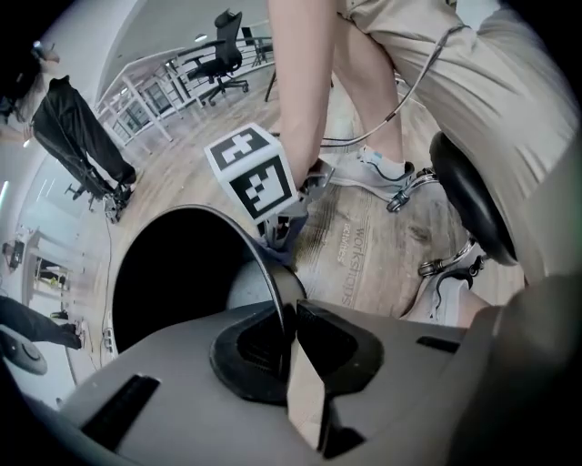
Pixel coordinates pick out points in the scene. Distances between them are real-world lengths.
The spot at pixel (x=225, y=157) and the spot at pixel (x=336, y=137) sit about 56.0 cm from each other.
From the lens, the spot at pixel (x=275, y=252) is about 25.4 cm away.
Straight-line distance, the spot at pixel (x=406, y=205) to the spot at pixel (x=217, y=158): 48.2 cm.
The picture puts the spot at pixel (x=416, y=250) at a depth of 29.5 cm.
Given the spot at pixel (x=360, y=184) and the spot at pixel (x=217, y=158), the farther one from the lens is the spot at pixel (x=360, y=184).
The distance between the camera and the spot at pixel (x=406, y=205) comes out to 34.6 cm.
